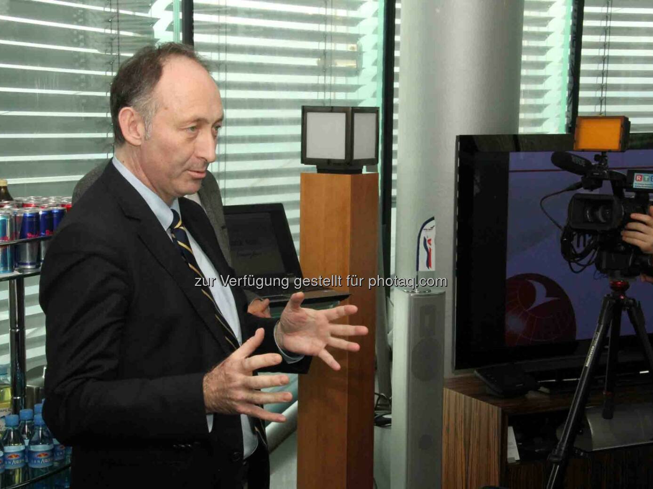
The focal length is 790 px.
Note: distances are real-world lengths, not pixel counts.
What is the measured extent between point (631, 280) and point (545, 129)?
12.0 ft

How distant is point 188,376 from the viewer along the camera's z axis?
1.38 meters

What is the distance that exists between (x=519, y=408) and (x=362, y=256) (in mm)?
782

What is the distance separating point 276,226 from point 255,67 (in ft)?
4.34

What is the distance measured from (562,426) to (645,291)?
25.7 inches

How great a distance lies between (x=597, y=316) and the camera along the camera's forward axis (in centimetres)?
299

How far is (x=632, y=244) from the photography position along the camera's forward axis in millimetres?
2426

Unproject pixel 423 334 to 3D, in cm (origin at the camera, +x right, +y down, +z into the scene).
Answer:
(31, 29, 254)

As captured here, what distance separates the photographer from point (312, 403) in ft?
9.73

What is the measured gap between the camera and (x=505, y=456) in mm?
2601

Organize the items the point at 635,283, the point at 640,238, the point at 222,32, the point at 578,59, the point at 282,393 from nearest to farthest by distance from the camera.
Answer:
the point at 282,393, the point at 640,238, the point at 635,283, the point at 222,32, the point at 578,59

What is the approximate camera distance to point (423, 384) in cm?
255

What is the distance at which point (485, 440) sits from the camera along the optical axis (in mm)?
2622

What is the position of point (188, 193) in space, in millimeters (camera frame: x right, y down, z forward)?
(-290, -106, 1661)

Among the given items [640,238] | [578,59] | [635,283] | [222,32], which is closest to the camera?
[640,238]

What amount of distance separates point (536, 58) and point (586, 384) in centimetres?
390

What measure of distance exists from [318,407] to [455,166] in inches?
40.2

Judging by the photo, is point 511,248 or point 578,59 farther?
point 578,59

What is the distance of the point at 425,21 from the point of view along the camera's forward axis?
3351 mm

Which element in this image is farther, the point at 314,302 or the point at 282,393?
the point at 314,302

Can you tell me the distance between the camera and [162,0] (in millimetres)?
3251

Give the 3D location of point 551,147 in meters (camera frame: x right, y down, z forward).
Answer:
(0.81, -0.35, 2.85)

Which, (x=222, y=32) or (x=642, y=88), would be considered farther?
(x=642, y=88)
